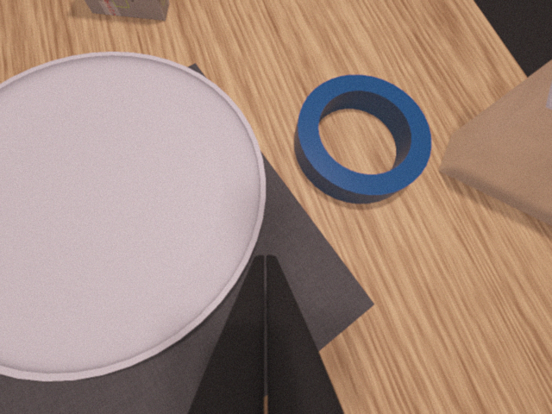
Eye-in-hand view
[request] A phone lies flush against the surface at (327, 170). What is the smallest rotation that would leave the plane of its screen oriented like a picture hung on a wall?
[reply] 90 deg
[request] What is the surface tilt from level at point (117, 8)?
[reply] 90 deg
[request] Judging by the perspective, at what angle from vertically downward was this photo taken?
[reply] 16 deg
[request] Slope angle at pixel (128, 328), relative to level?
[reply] 16 deg
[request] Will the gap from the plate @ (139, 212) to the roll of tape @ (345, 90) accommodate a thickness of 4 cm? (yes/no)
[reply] No
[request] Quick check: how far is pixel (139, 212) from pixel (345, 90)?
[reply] 19 cm
